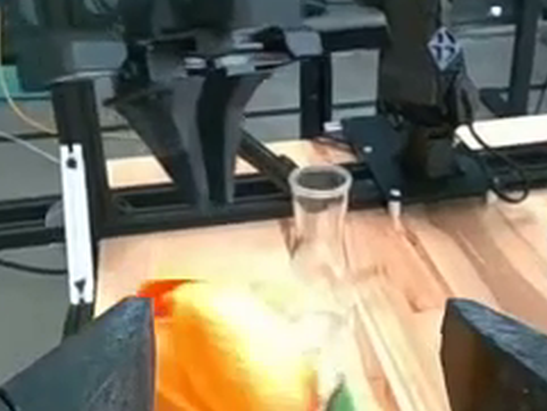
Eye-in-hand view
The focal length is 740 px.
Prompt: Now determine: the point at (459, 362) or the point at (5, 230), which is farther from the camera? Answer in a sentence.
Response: Given the point at (459, 362) and the point at (5, 230), the farther one from the lens is the point at (5, 230).

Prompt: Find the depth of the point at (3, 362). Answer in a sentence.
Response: The point at (3, 362) lies at roughly 70 in from the camera.

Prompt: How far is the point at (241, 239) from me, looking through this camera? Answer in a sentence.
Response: From where the picture was taken, the point at (241, 239) is about 29 in away.

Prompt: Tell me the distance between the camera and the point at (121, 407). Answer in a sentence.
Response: Seen from the camera, the point at (121, 407) lies at a depth of 3 in.

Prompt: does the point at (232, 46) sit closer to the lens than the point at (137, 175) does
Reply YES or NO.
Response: YES

